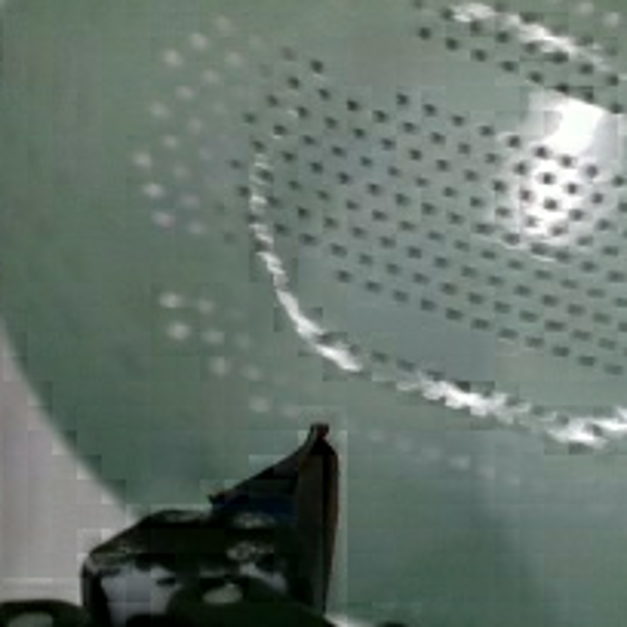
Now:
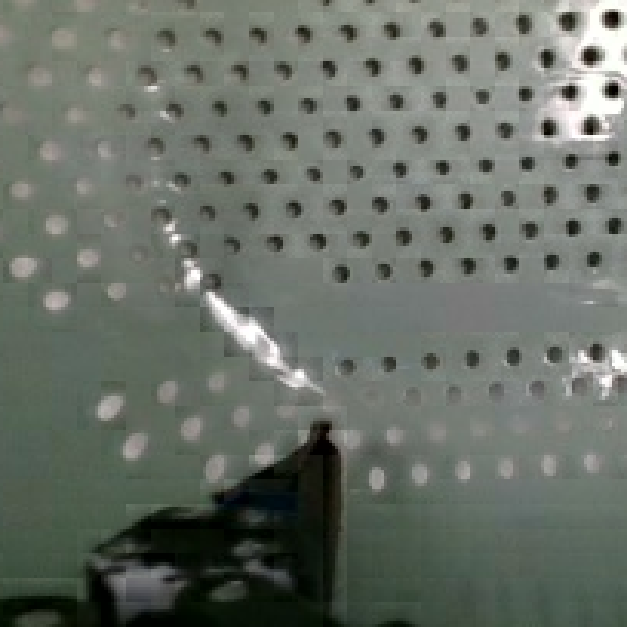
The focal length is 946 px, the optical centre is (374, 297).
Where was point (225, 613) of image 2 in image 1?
on the gripper
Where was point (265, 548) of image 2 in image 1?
on the gripper
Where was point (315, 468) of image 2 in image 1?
on the gripper
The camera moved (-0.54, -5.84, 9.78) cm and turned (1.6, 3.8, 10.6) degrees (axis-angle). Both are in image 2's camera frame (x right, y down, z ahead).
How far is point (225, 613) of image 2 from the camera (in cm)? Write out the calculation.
In image 1: it moves with the camera, so can't triangulate
Depth by eye: about 9.9 cm
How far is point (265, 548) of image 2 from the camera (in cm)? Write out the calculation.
In image 1: it moves with the camera, so can't triangulate
Depth by eye: about 11.5 cm
